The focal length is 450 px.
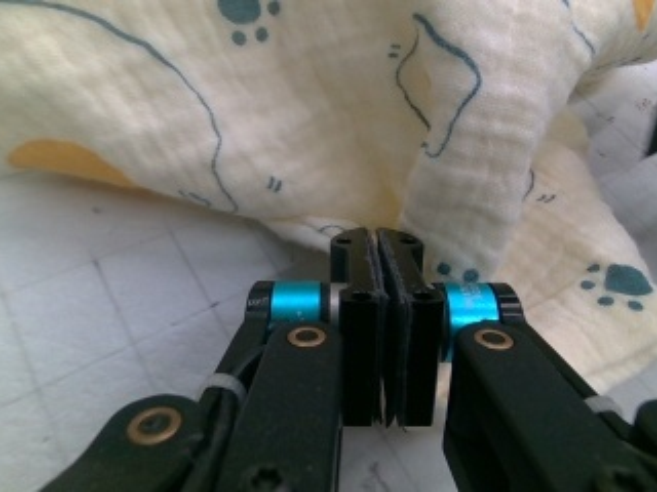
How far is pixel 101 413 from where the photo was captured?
0.092 metres

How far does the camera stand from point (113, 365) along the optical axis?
0.319ft

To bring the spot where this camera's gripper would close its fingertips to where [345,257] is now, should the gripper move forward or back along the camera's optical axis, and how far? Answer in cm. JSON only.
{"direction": "back", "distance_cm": 2.2}

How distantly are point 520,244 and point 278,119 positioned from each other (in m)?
0.077

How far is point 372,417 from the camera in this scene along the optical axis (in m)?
0.081

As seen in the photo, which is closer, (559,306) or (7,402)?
(7,402)

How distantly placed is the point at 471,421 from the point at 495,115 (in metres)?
0.064

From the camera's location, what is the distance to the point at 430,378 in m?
0.078

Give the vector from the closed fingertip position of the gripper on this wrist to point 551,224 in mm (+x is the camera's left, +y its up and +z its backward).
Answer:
(-56, 14, -17)

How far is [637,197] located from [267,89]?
0.533 ft

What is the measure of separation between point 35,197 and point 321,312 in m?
0.084

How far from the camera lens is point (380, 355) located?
0.079 metres

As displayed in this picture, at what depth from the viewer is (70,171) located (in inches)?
4.29

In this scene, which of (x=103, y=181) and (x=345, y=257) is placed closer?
(x=345, y=257)

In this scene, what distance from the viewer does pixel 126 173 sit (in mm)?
109

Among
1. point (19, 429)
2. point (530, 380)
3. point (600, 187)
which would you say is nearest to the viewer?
point (530, 380)

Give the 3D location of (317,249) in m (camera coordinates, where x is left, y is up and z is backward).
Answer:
(0.003, -0.001, -0.108)

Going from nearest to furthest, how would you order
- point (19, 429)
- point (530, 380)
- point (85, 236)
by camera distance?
point (530, 380) → point (19, 429) → point (85, 236)

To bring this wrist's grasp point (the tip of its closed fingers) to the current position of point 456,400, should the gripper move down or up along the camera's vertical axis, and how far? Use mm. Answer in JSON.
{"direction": "down", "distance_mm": 18}

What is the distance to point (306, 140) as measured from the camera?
0.348 feet

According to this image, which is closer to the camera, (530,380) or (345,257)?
(530,380)

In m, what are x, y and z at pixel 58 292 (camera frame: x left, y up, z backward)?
(0.062, -0.011, -0.102)

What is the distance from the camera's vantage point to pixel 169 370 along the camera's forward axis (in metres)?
0.100

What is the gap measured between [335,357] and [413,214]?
0.140ft

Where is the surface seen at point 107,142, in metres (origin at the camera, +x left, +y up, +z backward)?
(0.051, 0.024, -0.103)

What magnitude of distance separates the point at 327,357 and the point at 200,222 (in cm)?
7.0

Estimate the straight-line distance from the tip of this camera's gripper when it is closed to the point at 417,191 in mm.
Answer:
29
